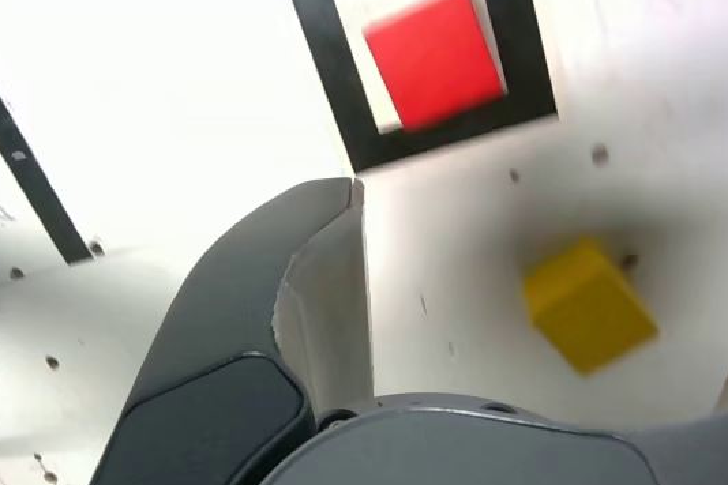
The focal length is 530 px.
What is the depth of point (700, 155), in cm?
23.2
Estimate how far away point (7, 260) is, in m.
0.327
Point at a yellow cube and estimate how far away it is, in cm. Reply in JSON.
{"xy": [588, 307], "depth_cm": 23.2}
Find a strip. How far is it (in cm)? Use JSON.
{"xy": [0, 131], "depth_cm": 29.0}
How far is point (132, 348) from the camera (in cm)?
33.7
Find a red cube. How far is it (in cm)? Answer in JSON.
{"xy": [434, 56], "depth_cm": 19.9}
